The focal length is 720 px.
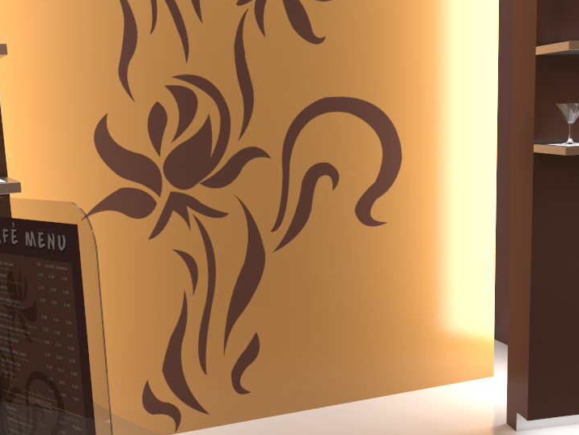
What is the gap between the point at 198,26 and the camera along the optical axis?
11.1ft

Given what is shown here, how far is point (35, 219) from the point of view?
2.69ft

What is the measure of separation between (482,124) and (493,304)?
1.04 m

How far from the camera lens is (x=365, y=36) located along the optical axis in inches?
145

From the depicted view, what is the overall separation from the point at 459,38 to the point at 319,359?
188 cm

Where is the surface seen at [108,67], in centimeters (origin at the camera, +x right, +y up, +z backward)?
(-82, 68, -329)

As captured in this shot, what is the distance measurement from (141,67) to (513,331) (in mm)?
2177

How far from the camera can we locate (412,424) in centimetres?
363

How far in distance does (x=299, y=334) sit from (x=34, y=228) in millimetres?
3034

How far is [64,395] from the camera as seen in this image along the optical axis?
0.84m

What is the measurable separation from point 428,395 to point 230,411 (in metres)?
1.12

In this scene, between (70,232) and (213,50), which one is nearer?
(70,232)

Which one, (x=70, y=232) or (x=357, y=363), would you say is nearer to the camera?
(x=70, y=232)

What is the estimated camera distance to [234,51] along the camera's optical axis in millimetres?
3470

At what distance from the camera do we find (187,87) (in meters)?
3.42

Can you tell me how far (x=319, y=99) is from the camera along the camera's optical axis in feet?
12.0

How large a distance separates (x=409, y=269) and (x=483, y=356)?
0.76 metres

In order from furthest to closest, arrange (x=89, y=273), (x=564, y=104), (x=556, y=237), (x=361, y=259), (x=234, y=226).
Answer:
(x=361, y=259), (x=234, y=226), (x=556, y=237), (x=564, y=104), (x=89, y=273)

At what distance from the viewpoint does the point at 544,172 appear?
323 cm

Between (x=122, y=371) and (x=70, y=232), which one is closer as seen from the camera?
(x=70, y=232)

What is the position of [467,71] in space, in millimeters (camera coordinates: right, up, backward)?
(967, 788, -3908)

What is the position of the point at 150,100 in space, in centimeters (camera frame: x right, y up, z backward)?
(-65, 55, -337)

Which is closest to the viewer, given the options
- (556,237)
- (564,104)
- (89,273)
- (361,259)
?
(89,273)
